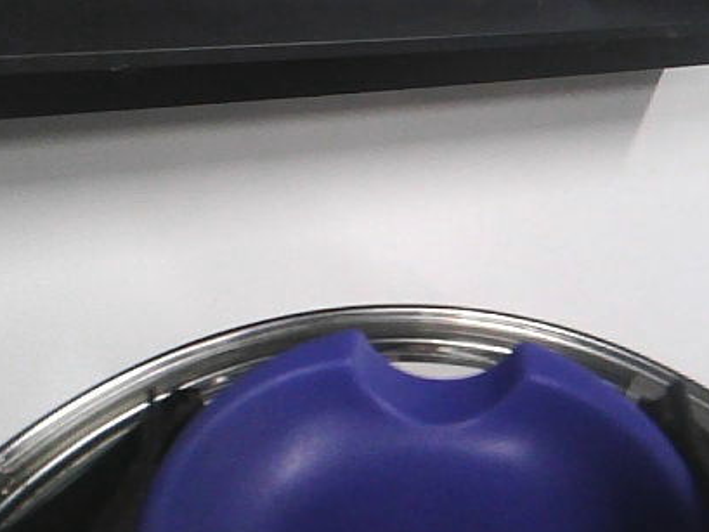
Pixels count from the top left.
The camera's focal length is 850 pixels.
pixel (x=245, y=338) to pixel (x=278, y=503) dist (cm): 7.0
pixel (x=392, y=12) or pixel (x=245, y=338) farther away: pixel (x=392, y=12)
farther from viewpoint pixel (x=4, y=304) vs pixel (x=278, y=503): pixel (x=4, y=304)
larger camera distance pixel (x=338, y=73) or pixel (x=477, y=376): pixel (x=338, y=73)
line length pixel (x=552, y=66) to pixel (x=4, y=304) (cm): 25.0
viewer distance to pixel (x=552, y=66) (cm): 35.6
